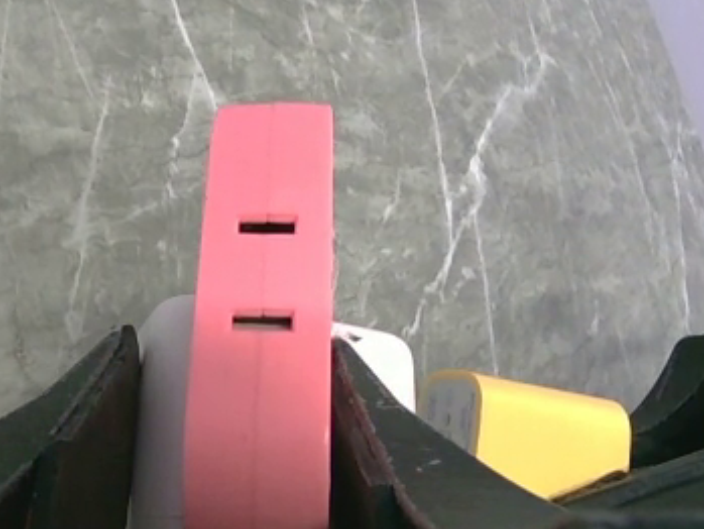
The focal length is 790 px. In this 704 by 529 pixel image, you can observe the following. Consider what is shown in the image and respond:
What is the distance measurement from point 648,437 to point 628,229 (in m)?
0.263

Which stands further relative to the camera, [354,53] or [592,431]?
[354,53]

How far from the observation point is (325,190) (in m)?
0.097

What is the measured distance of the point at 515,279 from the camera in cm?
35.6

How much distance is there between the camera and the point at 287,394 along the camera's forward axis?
0.086 metres

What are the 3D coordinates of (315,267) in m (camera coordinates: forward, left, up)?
(0.092, 0.004, 0.000)

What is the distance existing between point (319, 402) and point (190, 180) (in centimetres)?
15.3

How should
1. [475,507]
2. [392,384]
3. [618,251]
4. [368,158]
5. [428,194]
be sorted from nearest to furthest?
[475,507] → [392,384] → [368,158] → [428,194] → [618,251]

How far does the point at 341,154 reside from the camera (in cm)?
28.8

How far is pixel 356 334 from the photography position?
0.163 metres

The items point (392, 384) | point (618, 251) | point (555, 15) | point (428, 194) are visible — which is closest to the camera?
point (392, 384)

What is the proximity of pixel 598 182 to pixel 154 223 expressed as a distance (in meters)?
0.317

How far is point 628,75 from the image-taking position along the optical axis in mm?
566

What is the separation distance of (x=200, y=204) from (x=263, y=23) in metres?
0.084

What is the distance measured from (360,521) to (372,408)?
2.4 centimetres

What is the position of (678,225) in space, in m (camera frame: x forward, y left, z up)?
(0.546, -0.214, 0.026)

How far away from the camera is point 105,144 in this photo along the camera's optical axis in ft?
0.684

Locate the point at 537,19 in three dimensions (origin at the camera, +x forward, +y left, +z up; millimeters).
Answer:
(474, -107, 143)

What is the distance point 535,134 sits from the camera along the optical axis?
0.420 metres

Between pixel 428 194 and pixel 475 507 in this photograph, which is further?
pixel 428 194

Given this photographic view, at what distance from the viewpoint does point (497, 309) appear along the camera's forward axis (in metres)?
0.336

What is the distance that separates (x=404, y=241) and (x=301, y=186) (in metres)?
0.206
